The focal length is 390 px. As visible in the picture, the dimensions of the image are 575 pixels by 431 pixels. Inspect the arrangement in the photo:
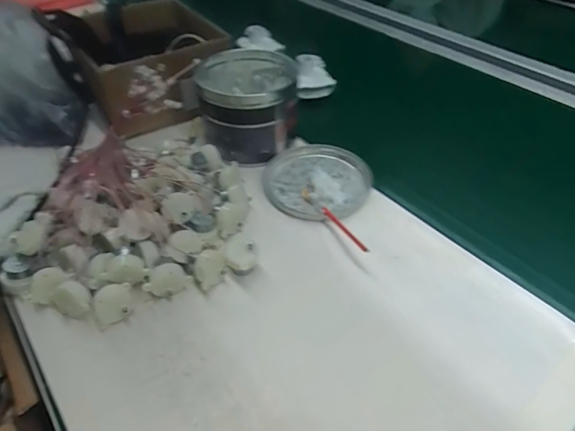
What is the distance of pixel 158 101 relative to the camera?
31.3 cm

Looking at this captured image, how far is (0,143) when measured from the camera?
526 mm

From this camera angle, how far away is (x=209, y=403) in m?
0.305

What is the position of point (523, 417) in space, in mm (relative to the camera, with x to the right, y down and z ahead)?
(181, 155, 300)

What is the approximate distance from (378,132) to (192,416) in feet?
2.043

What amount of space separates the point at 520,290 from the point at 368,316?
0.520 feet

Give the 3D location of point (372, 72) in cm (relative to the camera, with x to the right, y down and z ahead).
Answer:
(15.3, -25.6, 70.2)

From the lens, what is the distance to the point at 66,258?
1.218 ft

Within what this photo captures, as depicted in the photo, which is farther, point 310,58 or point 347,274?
point 310,58

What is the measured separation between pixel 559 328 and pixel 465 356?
3.89 inches

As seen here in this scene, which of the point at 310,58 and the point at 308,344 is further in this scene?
the point at 310,58

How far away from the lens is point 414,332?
0.348 meters

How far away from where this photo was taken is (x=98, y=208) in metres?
0.388

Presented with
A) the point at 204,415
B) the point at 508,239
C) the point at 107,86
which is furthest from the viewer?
the point at 508,239

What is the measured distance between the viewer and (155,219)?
382 mm

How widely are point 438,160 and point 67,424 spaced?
0.758 metres

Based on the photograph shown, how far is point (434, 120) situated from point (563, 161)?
0.266 meters

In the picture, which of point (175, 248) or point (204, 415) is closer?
point (204, 415)

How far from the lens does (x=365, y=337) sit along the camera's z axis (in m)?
0.345

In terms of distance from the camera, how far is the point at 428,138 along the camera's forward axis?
2.602 feet

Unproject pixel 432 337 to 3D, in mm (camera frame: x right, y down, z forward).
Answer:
(128, 108, 345)

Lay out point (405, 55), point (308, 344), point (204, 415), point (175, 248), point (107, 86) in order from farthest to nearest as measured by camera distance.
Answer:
point (405, 55), point (107, 86), point (175, 248), point (308, 344), point (204, 415)

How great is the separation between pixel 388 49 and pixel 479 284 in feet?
1.524
